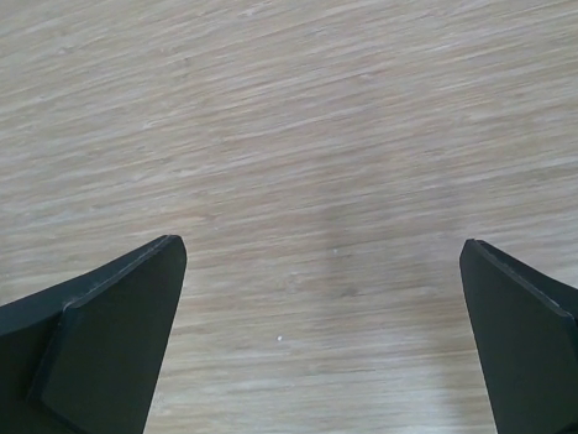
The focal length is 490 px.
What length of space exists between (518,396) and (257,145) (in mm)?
230

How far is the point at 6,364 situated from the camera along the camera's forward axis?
74 mm

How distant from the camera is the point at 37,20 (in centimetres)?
39.9

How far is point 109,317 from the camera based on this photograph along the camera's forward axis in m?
0.105

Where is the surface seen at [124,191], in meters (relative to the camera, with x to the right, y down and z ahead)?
(-0.113, -0.018, 0.341)

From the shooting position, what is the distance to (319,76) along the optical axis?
29.6 centimetres

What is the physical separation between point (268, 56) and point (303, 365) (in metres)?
0.192

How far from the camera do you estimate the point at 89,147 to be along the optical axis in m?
0.358

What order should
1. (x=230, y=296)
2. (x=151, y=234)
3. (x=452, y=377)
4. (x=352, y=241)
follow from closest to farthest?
1. (x=452, y=377)
2. (x=352, y=241)
3. (x=230, y=296)
4. (x=151, y=234)

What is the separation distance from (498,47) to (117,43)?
0.267 m

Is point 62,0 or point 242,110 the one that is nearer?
point 242,110

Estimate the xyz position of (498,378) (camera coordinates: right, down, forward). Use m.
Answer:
(0.052, 0.040, 0.117)

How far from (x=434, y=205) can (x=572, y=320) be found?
7.13 inches

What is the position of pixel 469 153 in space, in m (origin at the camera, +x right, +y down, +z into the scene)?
(0.099, -0.034, 0.255)

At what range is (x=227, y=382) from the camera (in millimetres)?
293

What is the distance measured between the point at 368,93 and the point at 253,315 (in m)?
0.148

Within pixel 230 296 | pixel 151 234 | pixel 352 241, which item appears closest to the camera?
pixel 352 241

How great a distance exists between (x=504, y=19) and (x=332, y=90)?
10.6cm

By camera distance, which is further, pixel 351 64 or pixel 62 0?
pixel 62 0

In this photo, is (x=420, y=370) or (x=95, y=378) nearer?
(x=95, y=378)

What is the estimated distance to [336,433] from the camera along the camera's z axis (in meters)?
0.264

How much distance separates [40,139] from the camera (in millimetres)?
378

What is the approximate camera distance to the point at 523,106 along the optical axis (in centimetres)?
24.8
